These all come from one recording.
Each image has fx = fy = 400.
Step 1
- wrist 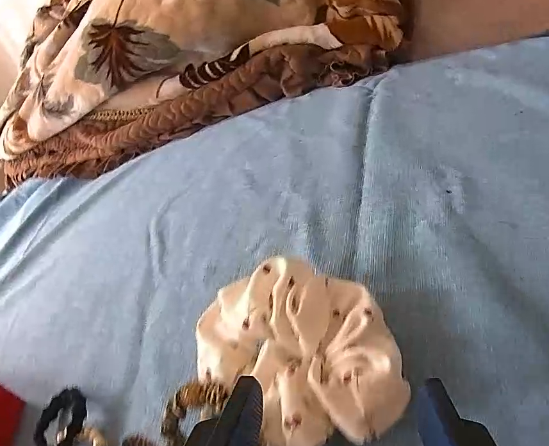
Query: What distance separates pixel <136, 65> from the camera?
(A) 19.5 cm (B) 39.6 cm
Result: (B)
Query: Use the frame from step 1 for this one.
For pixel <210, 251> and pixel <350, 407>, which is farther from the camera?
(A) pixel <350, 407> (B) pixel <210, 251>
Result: (B)
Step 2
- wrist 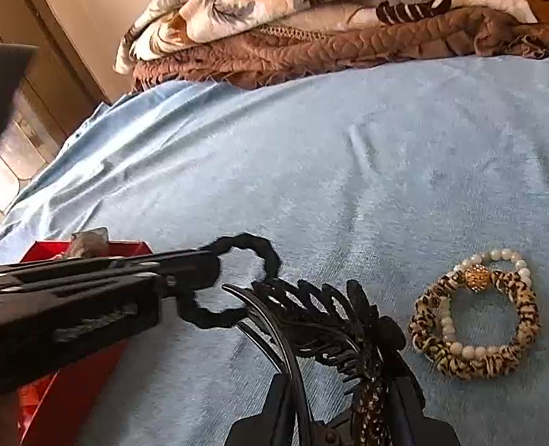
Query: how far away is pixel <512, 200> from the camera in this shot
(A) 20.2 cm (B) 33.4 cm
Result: (A)
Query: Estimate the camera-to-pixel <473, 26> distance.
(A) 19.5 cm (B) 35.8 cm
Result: (B)
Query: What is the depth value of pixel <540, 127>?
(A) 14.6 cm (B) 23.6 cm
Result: (B)
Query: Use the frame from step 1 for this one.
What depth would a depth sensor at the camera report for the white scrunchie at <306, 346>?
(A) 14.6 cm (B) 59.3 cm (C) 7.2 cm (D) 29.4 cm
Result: (A)
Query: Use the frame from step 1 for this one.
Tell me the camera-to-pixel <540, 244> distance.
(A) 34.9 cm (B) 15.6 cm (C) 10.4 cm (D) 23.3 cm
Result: (B)
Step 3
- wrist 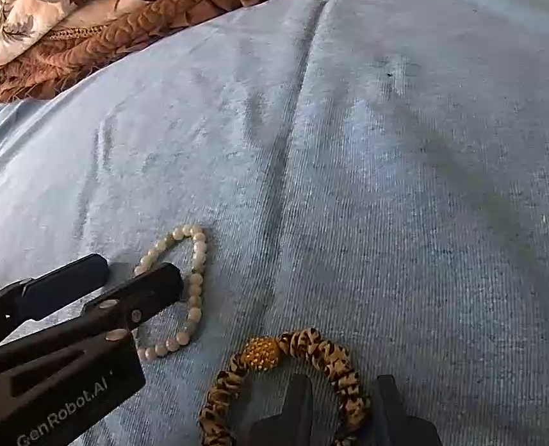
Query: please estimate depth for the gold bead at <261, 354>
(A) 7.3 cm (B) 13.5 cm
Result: (B)
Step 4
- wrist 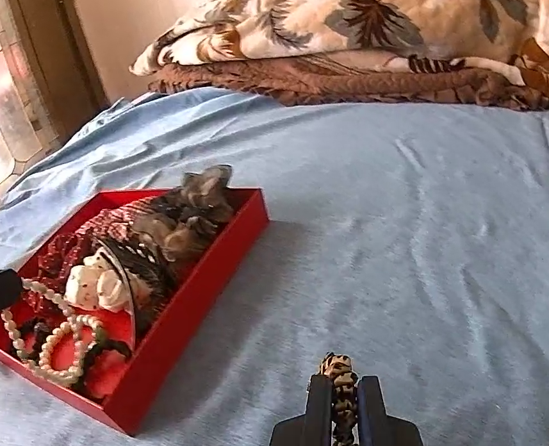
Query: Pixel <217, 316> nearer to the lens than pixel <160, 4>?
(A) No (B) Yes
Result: (B)
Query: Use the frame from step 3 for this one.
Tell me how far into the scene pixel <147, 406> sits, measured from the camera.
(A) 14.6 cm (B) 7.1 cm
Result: (A)
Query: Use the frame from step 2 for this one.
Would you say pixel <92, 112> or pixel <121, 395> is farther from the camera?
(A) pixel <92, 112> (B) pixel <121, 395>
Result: (A)
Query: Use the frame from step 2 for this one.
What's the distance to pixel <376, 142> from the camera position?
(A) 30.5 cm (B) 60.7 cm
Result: (A)
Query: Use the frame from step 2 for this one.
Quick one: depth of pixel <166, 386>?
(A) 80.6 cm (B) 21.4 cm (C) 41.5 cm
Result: (B)
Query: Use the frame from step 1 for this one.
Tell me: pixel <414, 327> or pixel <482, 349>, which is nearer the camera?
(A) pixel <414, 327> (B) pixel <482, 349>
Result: (B)
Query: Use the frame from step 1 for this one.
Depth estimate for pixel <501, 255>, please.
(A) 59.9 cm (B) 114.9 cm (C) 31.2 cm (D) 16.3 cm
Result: (D)
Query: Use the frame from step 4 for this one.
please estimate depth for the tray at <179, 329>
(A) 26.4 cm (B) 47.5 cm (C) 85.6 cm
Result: (A)
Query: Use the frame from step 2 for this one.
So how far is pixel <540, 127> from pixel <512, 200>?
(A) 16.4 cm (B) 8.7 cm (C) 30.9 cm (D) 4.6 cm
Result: (B)
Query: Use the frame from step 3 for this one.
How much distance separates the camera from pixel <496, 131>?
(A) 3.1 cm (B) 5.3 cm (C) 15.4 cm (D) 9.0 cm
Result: (C)
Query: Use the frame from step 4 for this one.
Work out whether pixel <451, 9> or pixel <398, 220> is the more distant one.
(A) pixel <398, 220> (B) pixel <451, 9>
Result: (B)
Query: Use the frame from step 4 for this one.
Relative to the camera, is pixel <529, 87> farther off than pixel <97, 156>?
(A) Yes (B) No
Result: (B)
